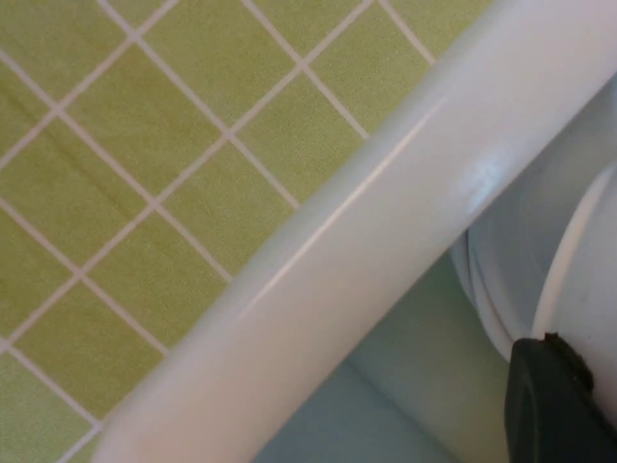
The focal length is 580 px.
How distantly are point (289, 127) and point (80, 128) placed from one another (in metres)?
0.077

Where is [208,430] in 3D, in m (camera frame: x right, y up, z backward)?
(-0.016, -0.031, -0.092)

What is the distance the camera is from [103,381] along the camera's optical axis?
234mm

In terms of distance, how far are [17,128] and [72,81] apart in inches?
1.04

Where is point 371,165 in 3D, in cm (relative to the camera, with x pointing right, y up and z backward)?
(1.0, 1.0, -8.9)

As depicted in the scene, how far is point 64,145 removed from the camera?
0.224 metres

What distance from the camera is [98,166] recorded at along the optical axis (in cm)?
22.6

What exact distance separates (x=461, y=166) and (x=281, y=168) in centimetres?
14.6

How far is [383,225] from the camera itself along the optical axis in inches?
3.54

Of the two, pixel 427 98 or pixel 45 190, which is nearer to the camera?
pixel 427 98

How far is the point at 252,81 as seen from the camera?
0.226 m

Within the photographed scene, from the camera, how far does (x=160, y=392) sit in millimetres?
93

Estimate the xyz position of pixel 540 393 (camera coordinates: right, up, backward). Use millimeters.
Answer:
(38, -27, -92)

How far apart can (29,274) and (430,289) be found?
0.157 m

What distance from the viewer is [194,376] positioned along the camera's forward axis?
0.300 feet

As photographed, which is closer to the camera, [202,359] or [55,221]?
[202,359]

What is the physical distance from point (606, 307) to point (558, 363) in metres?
0.014

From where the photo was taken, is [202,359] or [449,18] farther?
[449,18]

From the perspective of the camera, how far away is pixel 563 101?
0.292 ft

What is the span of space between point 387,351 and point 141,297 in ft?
0.334

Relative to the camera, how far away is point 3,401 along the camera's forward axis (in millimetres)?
232
